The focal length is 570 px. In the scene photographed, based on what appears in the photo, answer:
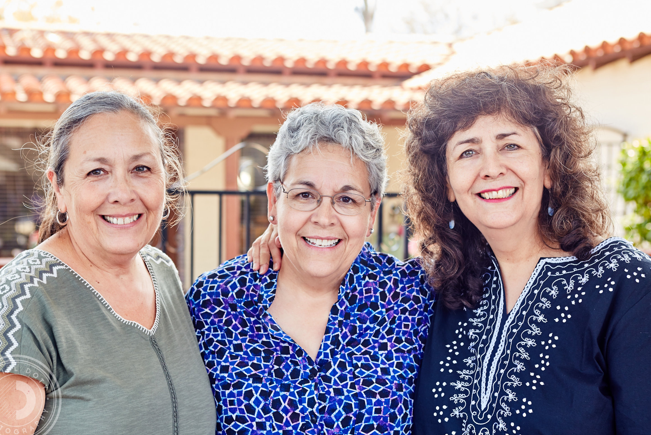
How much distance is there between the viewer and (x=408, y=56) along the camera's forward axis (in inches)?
373

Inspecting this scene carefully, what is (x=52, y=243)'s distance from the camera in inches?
73.0

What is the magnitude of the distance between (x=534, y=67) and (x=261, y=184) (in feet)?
23.1

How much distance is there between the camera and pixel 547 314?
188cm

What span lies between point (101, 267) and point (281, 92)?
18.9 feet

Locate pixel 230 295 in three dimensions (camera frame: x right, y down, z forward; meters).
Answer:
(-0.37, 0.30, 2.20)

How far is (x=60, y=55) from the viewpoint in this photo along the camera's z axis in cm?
743

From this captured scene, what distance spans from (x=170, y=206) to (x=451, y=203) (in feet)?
3.95

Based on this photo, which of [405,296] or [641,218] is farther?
[641,218]

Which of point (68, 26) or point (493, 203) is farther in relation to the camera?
point (68, 26)

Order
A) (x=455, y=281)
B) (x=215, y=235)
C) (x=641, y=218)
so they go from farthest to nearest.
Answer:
(x=215, y=235), (x=641, y=218), (x=455, y=281)

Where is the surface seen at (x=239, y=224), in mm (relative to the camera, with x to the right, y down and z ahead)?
(-1279, 99, 8398)

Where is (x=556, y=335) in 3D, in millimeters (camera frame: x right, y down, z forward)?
(739, 378, 1825)

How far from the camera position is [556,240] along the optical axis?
200 cm

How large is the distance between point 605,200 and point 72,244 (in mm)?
1914

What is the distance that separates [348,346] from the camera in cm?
210

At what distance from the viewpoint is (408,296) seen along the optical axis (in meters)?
2.27

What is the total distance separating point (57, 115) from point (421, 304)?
7033 mm

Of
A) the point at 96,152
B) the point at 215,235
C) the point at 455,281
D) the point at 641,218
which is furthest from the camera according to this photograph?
the point at 215,235

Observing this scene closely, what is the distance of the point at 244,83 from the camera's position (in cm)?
808

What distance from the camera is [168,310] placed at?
2.09 m

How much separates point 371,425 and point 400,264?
2.20ft

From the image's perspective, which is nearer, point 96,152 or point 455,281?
point 96,152
